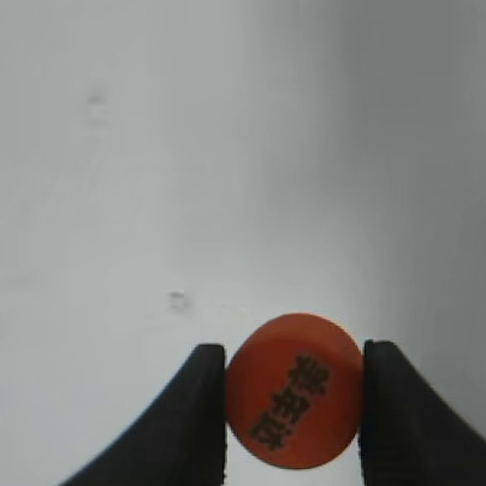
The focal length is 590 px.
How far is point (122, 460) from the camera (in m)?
0.078
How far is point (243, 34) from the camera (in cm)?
21.9
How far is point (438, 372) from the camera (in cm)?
23.3
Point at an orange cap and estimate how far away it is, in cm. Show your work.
Position in the image: (294, 407)
Edge pixels: (292, 469), (296, 313)
Apparent span = √((296 - 292)² + (469 - 313)²) = 156 px
Physical span ≈ 3.1 cm
Distance from the camera = focal length × physical span / apparent span = 590 × 3.1 / 156 = 11.7 cm
